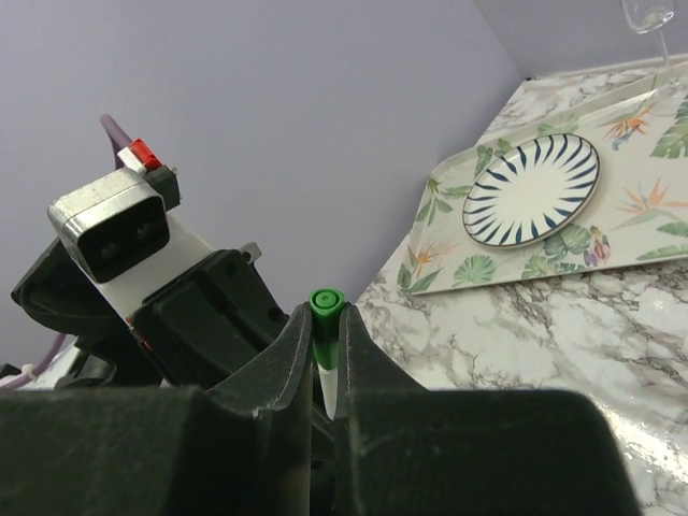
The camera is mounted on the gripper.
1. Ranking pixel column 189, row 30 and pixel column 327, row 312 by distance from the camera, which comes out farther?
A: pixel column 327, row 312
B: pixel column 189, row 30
B
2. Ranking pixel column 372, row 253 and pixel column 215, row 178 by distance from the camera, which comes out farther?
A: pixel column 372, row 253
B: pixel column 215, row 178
A
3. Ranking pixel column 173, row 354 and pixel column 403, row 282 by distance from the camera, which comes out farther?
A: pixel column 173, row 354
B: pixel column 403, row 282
B
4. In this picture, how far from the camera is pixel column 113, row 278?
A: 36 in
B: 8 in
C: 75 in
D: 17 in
B
